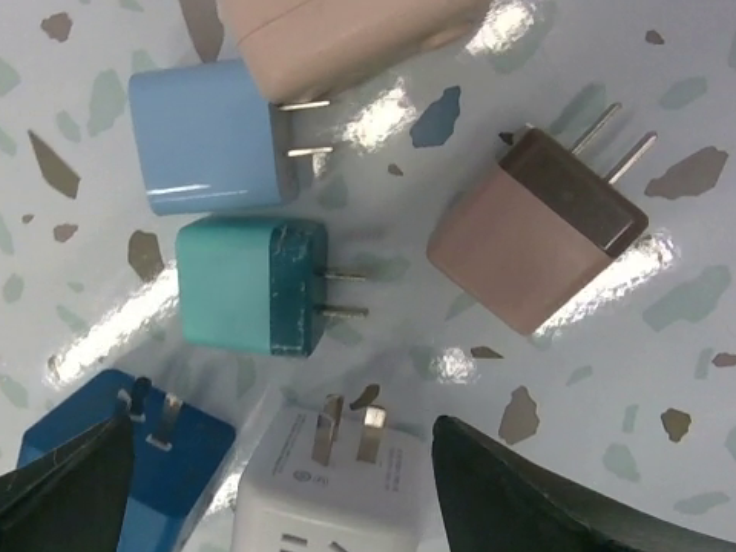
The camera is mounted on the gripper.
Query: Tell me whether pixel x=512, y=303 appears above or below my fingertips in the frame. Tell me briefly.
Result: In the frame, pixel x=512, y=303 is above the fingertips.
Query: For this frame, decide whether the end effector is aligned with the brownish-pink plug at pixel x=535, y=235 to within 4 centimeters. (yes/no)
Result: No
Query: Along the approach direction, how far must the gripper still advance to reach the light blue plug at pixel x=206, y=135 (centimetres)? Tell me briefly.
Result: Approx. 7.7 centimeters.
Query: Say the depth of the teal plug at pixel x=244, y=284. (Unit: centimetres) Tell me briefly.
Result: Looks like 18.4 centimeters.
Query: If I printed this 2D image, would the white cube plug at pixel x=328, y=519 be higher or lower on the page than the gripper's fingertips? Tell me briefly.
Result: The white cube plug at pixel x=328, y=519 is lower in the 2D image.
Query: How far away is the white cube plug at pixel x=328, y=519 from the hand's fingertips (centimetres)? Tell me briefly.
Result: 4.2 centimeters from the fingertips.
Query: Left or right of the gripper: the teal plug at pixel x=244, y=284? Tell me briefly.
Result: Left.
